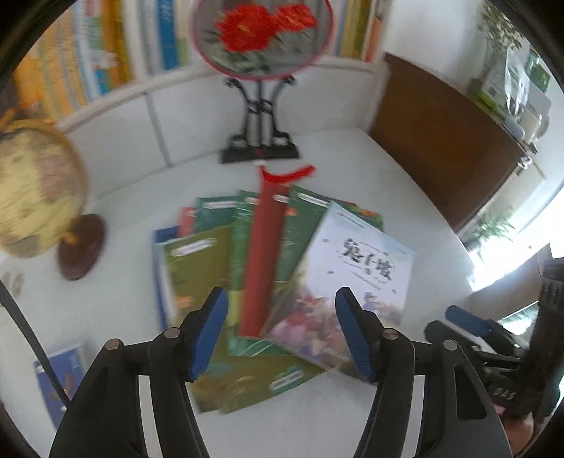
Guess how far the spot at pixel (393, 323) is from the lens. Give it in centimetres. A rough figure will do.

About 24 centimetres

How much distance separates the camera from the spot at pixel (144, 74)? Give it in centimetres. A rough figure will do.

About 22 centimetres

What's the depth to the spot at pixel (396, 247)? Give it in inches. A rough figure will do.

About 12 inches

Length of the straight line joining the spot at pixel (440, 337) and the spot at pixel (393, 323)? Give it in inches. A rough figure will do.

About 5 inches

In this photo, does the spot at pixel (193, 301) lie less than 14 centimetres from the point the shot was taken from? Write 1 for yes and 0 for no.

0

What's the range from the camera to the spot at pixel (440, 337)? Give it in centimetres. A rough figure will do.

About 11 centimetres

